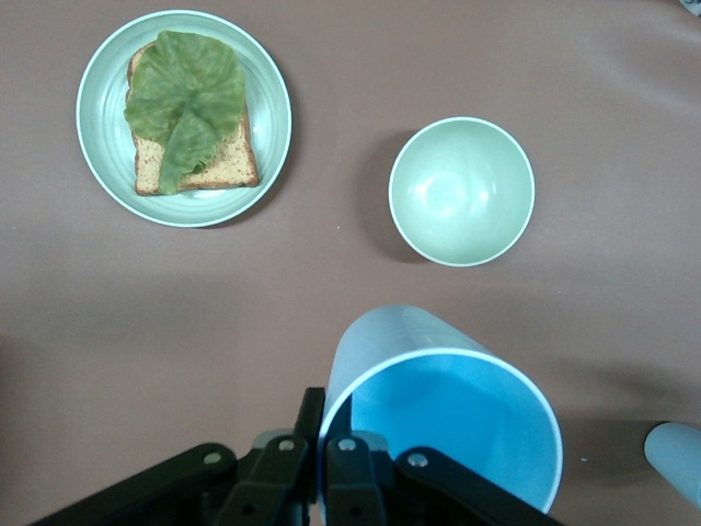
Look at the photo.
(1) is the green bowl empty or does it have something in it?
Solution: The green bowl is empty.
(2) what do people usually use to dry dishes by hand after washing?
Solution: a dish towel
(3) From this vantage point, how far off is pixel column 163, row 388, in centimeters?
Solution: I'd estimate 44.1 cm.
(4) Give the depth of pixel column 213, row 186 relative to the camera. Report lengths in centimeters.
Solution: I'd estimate 41.0 cm.
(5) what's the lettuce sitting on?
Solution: It's lying on a slice of bread.
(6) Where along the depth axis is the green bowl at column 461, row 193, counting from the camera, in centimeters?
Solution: Close to 42.9 cm.
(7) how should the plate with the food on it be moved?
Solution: Keep it level and lift it gently by the rim so the food doesn't slide off.
